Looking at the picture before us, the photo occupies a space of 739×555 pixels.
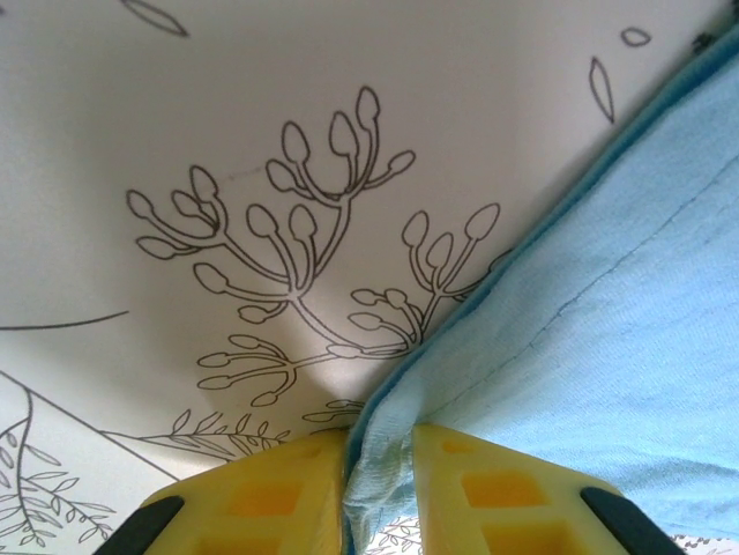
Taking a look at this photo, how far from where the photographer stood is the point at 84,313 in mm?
61

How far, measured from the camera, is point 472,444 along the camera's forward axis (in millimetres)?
78

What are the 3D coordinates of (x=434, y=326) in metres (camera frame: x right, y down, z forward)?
(0.010, 0.008, 0.074)

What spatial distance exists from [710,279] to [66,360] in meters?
0.10

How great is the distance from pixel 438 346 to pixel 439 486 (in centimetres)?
2.2

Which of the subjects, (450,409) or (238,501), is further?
(450,409)

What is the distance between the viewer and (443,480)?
0.07 m

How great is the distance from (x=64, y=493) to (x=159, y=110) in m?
0.08

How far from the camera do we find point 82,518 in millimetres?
92

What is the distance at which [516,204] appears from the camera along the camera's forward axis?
0.203ft

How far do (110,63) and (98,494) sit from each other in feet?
0.27

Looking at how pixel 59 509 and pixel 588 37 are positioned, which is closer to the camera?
pixel 588 37

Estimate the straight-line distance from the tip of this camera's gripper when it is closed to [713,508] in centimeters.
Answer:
13.1

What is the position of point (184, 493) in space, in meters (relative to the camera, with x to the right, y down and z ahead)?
(-0.027, 0.031, 0.064)

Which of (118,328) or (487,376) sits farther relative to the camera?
(487,376)

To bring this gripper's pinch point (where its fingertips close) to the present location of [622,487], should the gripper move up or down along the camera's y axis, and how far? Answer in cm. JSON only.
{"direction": "down", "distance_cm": 2.4}

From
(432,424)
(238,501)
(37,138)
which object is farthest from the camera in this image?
(432,424)

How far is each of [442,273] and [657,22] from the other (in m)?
0.04

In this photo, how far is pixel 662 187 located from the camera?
0.06 meters

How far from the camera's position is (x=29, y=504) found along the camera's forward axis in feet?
0.28

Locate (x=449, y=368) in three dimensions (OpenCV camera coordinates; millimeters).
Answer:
(14, 16, 80)

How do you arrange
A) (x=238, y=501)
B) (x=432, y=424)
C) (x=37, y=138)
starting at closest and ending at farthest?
(x=37, y=138) → (x=238, y=501) → (x=432, y=424)

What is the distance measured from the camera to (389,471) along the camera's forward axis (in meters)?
0.09

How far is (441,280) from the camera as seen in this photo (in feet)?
0.22

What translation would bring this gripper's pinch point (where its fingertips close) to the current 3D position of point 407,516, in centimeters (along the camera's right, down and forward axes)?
(0.7, 2.5, 1.8)

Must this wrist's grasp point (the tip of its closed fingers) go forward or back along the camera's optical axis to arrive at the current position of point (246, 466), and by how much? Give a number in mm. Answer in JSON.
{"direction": "back", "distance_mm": 22}

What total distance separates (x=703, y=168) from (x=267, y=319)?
0.217 ft
